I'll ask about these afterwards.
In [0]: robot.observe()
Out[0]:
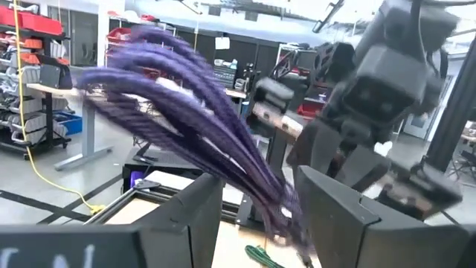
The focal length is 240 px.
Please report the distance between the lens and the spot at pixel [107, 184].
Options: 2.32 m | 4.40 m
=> 2.32 m
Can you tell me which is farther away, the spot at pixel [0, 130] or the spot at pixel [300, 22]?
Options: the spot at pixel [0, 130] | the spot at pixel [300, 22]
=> the spot at pixel [300, 22]
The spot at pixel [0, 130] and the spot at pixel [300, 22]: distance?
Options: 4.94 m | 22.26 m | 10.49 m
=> 4.94 m
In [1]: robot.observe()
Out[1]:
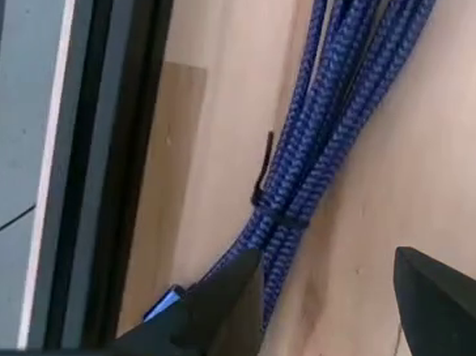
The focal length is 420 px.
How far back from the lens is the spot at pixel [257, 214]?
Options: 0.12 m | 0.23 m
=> 0.12 m
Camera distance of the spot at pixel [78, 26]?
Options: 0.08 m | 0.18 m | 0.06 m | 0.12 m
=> 0.12 m
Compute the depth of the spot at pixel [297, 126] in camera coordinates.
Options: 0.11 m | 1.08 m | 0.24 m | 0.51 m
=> 0.11 m
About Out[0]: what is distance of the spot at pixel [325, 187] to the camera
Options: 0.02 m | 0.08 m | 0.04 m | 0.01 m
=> 0.08 m
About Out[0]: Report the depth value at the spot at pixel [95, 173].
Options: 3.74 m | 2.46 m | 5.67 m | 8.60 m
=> 2.46 m
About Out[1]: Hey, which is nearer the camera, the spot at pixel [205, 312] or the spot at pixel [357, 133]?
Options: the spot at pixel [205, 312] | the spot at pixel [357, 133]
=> the spot at pixel [205, 312]
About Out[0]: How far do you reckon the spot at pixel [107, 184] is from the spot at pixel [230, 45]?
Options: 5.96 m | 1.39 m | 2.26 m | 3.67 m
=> 3.67 m
